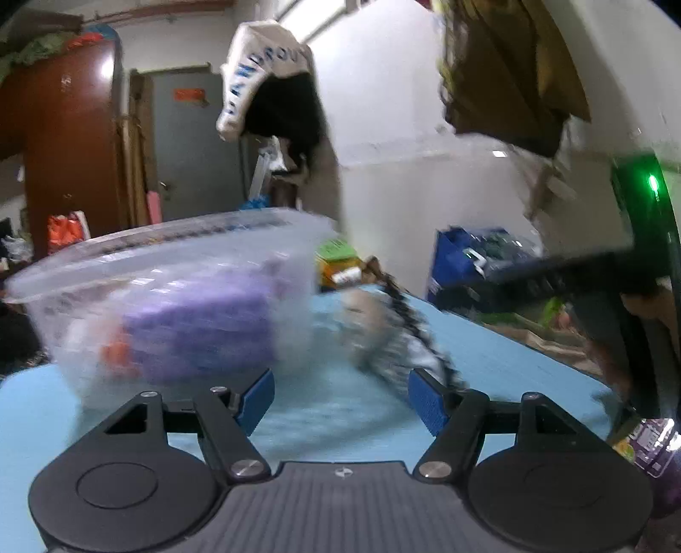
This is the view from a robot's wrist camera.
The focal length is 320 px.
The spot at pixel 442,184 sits 83.7 cm from the camera.
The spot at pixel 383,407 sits 22.9 cm from the camera.
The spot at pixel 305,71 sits 119.9 cm from the camera.
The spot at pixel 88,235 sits 165.7 cm from the camera.
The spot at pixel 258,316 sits 23.5 cm from the camera.
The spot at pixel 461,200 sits 79.9 cm from the camera.
